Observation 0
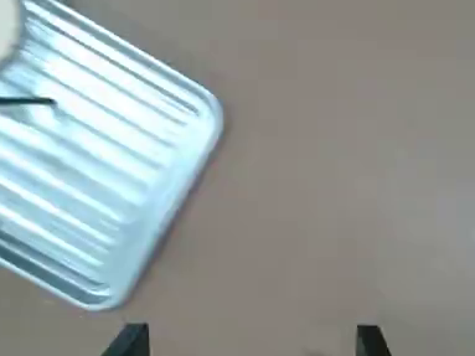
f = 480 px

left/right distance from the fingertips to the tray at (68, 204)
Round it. left by 16 centimeters
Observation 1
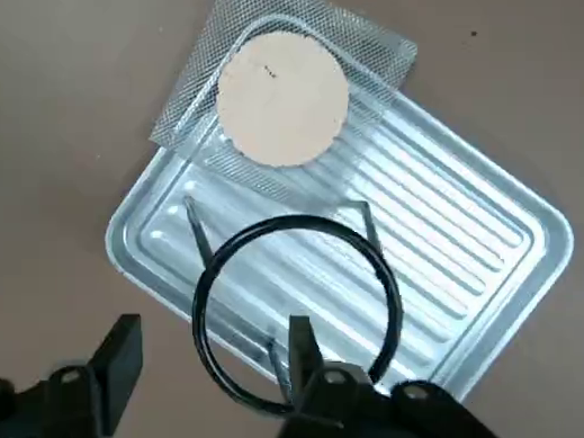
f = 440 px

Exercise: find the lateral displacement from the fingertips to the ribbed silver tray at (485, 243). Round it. right by 17 centimeters
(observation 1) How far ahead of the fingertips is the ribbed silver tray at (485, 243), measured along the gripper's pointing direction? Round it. roughly 14 centimeters
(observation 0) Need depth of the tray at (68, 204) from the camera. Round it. roughly 38 centimeters
